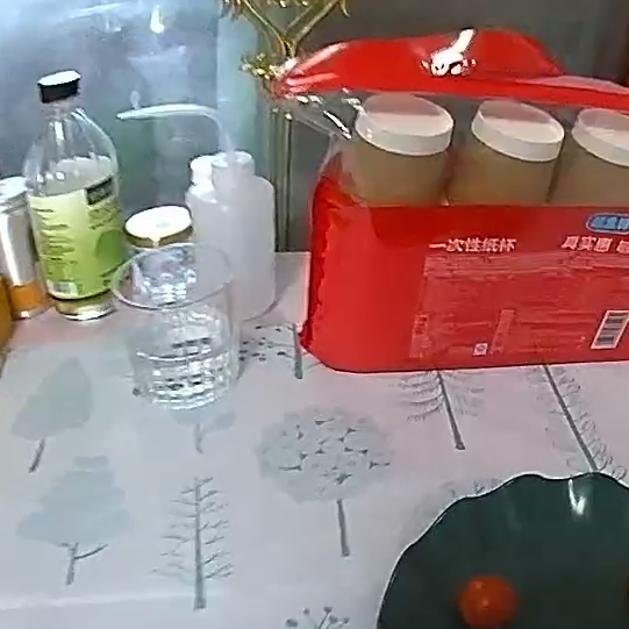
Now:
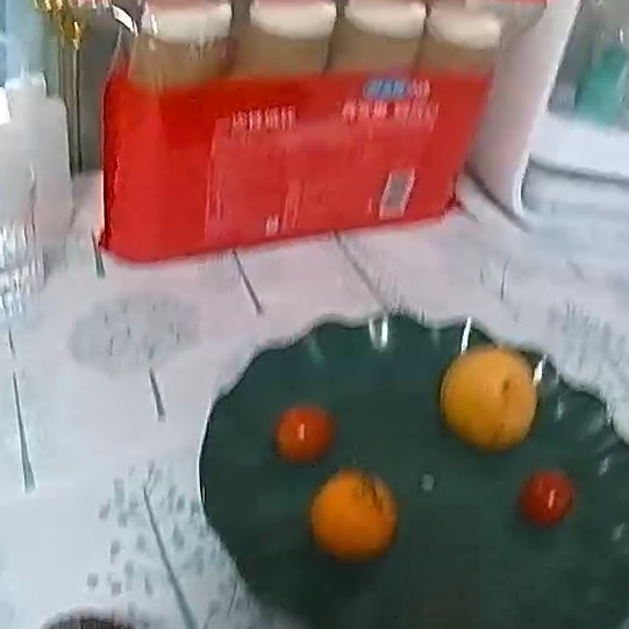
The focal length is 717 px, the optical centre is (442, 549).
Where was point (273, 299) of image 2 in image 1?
[475, 437]
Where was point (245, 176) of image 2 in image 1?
[457, 298]
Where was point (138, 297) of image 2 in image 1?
[335, 412]
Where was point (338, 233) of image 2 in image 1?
[548, 365]
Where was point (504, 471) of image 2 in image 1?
out of view
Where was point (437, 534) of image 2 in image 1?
out of view
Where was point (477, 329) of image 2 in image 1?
out of view
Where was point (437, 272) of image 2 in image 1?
out of view
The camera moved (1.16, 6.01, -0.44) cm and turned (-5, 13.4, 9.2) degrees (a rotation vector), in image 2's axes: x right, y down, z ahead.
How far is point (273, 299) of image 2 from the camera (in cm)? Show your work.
In image 1: (475, 437)
Lens distortion: too large to triangulate
Estimated depth ≈ 46.0 cm
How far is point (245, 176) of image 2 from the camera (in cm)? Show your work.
In image 1: (457, 298)
Lens distortion: too large to triangulate
Estimated depth ≈ 42.5 cm
